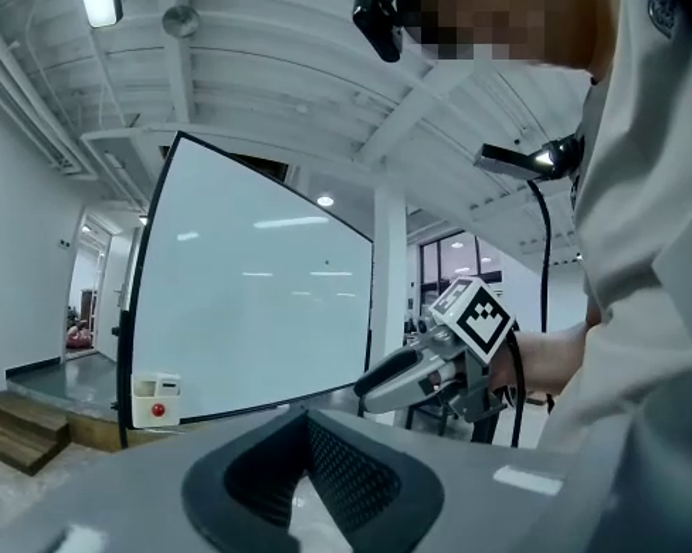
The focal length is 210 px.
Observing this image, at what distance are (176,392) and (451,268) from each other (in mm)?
7832

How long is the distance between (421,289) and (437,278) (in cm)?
68.5

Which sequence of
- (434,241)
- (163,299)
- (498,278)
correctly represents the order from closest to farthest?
(163,299), (498,278), (434,241)

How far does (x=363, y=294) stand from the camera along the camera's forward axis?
128.2 centimetres

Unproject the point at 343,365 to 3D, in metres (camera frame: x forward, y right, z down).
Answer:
(1.077, -0.001, 0.467)

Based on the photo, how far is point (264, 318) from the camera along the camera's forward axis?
709 mm

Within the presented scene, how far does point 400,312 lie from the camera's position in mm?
1962

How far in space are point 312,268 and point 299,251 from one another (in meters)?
0.100

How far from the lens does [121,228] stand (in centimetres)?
222.6

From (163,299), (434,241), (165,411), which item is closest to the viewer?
(165,411)

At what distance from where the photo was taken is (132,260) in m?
2.161

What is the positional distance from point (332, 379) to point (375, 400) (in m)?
0.872

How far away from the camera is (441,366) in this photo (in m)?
0.214

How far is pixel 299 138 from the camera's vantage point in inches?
71.75

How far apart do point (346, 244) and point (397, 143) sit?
5.093ft

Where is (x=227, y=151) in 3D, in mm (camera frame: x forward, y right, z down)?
(1672, -1028, -1202)

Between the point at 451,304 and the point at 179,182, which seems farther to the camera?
the point at 179,182

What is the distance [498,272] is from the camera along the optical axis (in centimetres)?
598.8

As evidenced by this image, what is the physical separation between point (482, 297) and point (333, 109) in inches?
81.41

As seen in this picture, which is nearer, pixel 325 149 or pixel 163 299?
pixel 163 299

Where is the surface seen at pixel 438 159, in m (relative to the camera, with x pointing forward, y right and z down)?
(2.194, 1.022, -1.260)

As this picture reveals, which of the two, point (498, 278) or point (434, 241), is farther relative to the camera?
point (434, 241)

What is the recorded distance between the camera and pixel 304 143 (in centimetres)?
182.0
